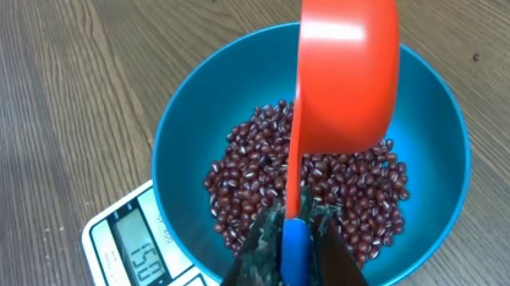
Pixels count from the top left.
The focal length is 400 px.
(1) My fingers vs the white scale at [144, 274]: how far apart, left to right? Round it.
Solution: 10 cm left
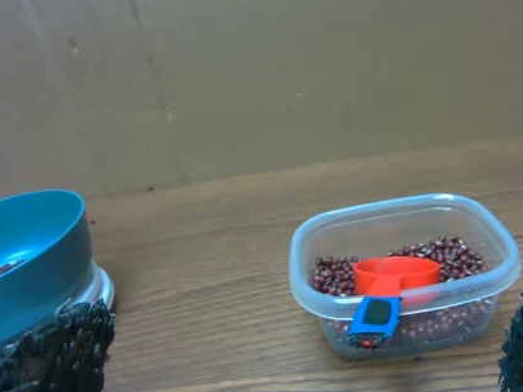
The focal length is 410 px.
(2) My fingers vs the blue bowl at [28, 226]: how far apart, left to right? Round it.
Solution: 29 cm left
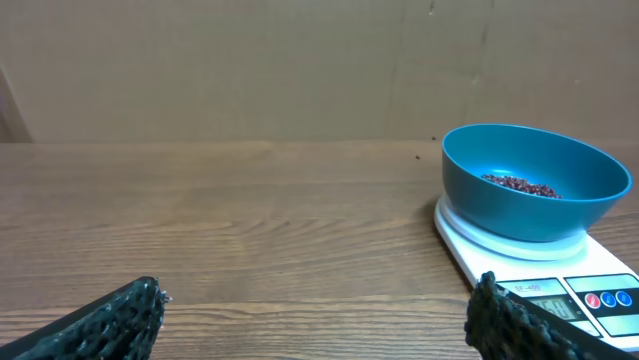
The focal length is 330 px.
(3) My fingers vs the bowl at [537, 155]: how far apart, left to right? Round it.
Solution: 26 cm right
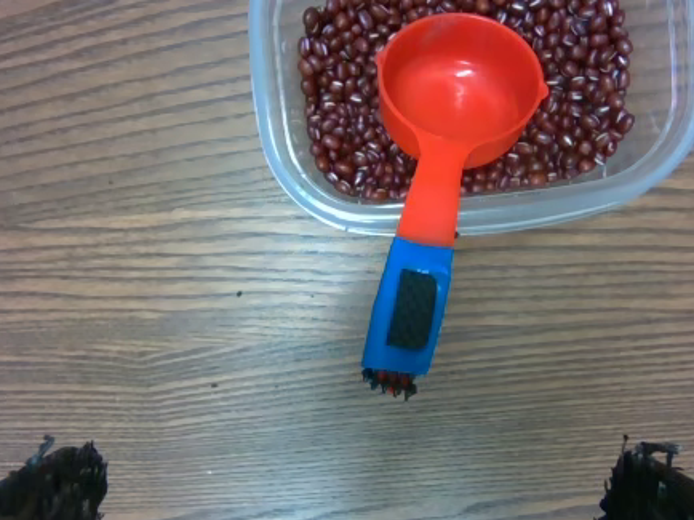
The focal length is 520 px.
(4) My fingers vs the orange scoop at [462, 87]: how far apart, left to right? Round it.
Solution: 4 cm right
